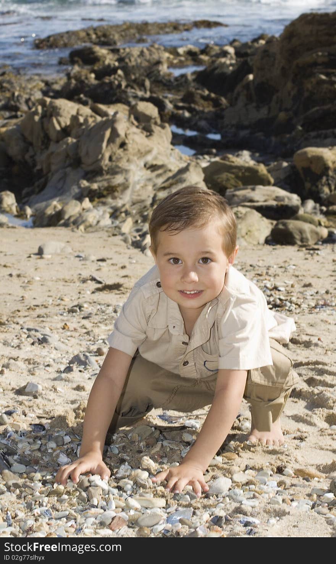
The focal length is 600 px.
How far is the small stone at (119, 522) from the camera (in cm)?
258.8
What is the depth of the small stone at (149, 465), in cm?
308.0
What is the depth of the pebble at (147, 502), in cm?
273.2
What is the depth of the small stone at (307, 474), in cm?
304.7
